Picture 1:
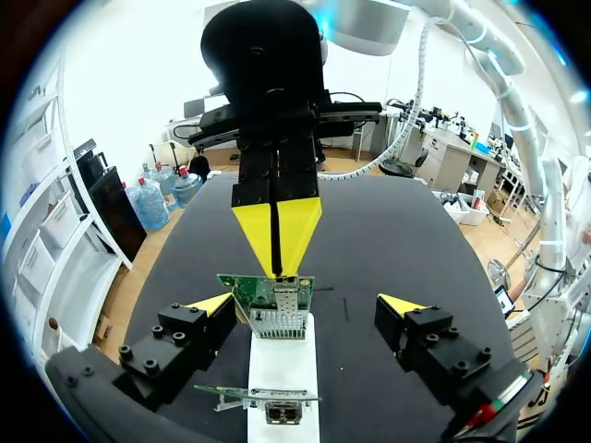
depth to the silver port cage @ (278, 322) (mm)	166
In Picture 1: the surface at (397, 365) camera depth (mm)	185
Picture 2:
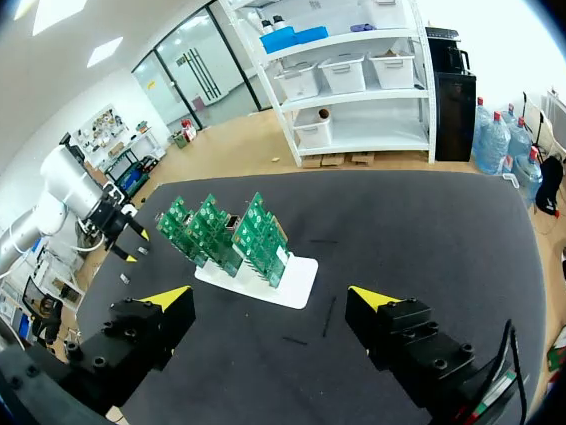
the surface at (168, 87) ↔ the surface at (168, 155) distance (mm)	1440
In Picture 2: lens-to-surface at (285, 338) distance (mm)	246
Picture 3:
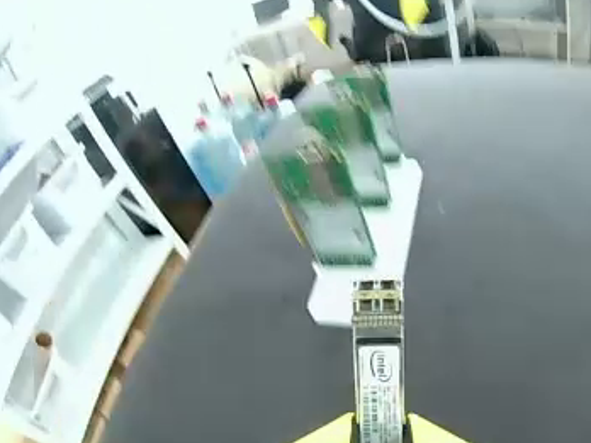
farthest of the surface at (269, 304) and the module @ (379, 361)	surface at (269, 304)
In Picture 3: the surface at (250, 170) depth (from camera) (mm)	596
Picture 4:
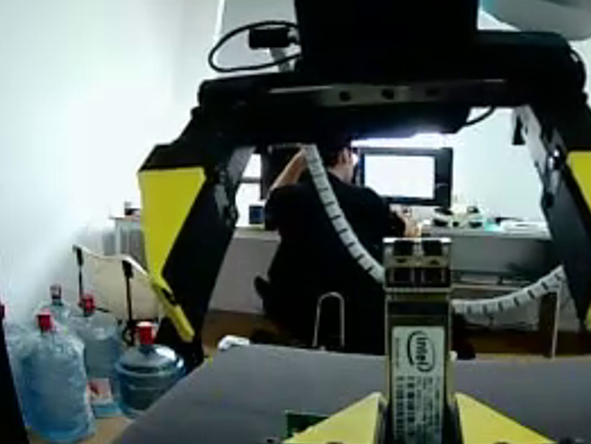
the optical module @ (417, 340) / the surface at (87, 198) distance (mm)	2709
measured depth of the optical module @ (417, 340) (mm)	102
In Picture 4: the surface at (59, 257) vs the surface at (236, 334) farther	surface at (236, 334)
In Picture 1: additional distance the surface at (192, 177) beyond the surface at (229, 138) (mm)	1193
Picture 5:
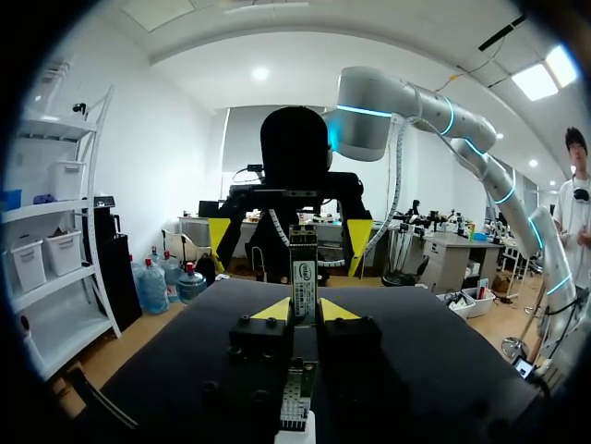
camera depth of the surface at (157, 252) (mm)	1871
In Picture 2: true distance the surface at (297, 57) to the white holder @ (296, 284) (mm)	1771
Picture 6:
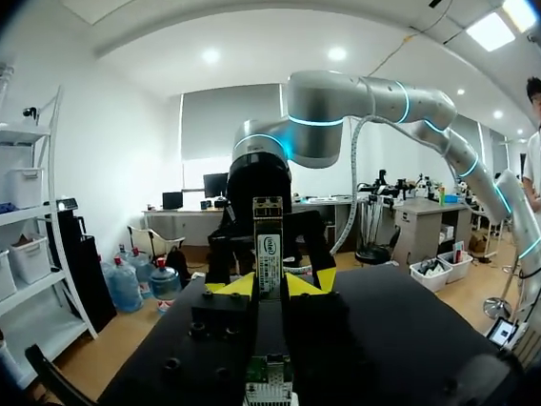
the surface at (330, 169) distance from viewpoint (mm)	2876
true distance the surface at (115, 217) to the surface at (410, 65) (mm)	4169
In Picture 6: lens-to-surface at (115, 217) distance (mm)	1799
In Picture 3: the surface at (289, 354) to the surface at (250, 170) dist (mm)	359
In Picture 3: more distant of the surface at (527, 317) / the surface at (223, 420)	surface at (223, 420)
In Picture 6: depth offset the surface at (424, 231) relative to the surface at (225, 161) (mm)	-1427
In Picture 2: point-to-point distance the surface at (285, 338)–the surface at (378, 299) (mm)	211
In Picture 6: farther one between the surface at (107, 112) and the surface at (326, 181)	surface at (326, 181)
